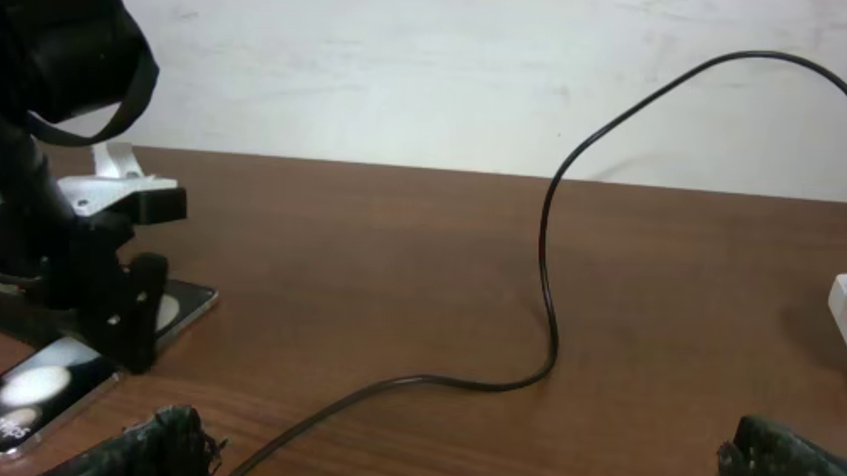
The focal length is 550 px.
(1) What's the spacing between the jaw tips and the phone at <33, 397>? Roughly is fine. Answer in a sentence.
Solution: From the end effector fingertips to the phone at <33, 397> it is 36cm.
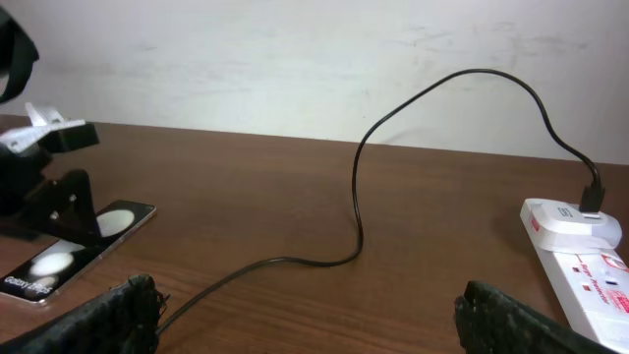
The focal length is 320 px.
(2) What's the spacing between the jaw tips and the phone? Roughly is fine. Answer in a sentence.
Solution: From the end effector fingertips to the phone it is 37cm.
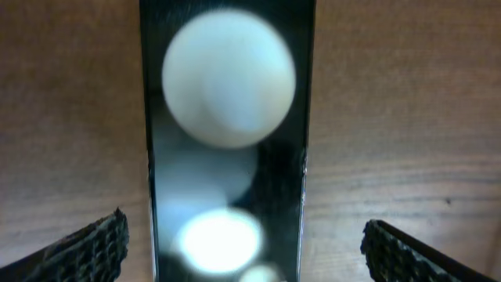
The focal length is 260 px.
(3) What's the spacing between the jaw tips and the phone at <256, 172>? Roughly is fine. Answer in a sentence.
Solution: From the end effector fingertips to the phone it is 3cm.
